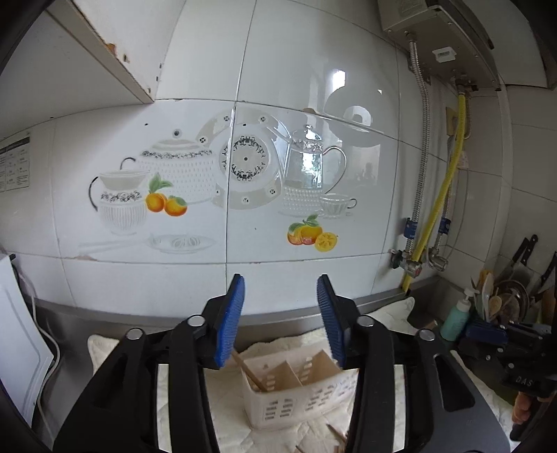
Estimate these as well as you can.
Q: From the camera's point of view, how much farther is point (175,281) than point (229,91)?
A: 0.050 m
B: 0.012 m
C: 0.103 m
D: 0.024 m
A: A
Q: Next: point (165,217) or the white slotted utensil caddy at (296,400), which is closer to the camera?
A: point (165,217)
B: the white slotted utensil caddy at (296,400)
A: B
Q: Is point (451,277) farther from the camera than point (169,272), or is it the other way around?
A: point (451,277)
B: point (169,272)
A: A
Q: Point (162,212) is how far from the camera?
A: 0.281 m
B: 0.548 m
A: A
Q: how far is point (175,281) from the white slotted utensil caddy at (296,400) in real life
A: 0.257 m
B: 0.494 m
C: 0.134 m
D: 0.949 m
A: A
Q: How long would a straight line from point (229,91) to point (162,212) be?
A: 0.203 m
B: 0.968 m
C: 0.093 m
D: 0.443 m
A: A
